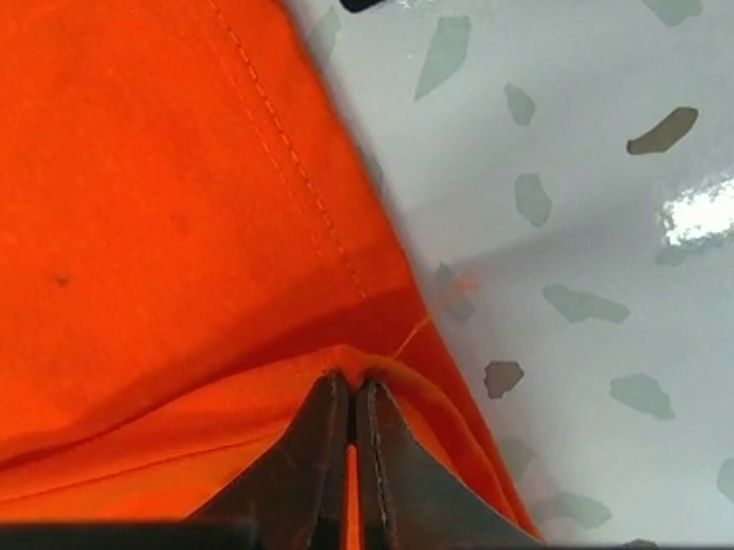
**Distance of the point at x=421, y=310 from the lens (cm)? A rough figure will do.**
18 cm

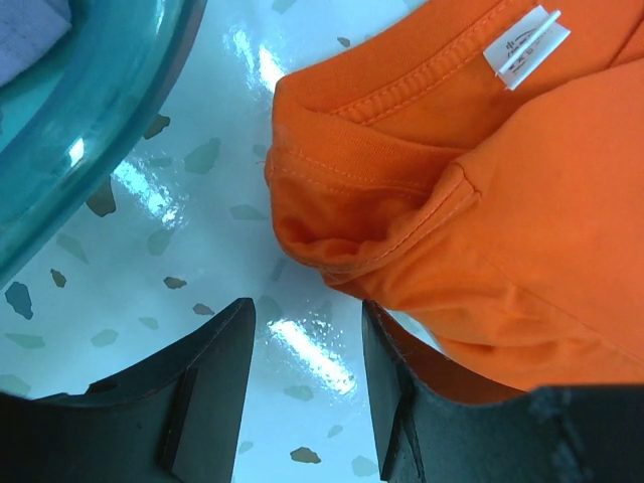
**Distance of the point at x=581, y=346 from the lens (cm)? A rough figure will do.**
18 cm

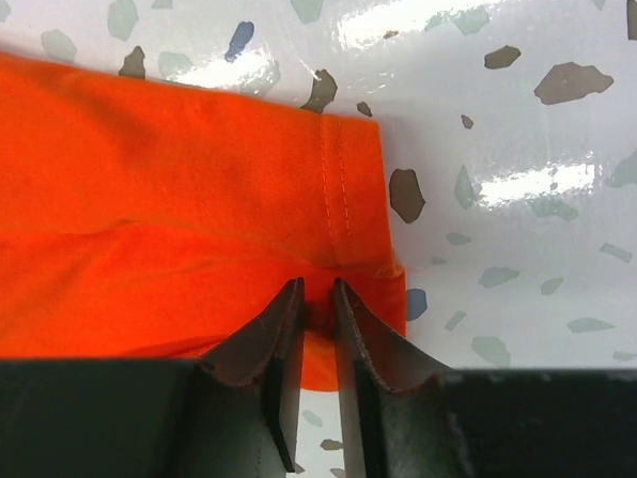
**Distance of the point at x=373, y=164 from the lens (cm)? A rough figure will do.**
13 cm

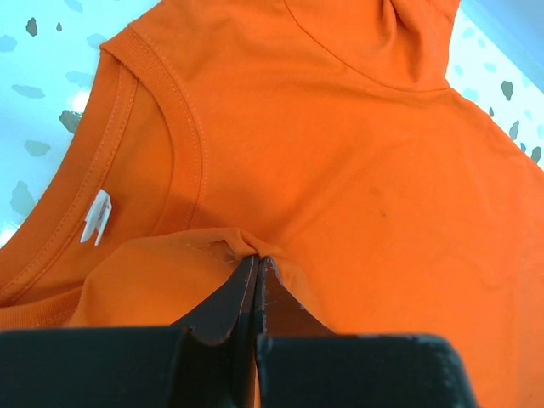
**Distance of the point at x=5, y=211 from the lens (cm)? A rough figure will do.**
20 cm

